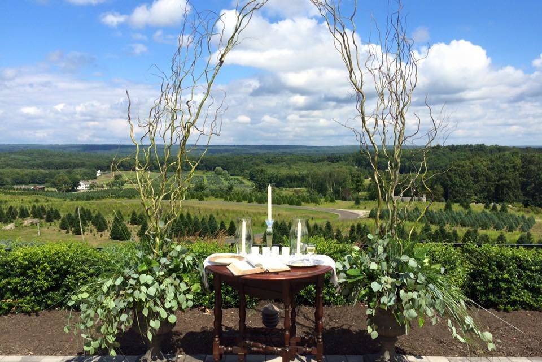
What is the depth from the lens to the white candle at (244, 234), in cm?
360.7
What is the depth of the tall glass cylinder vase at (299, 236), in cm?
357.4
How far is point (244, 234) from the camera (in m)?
3.611
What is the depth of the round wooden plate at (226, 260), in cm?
342.0
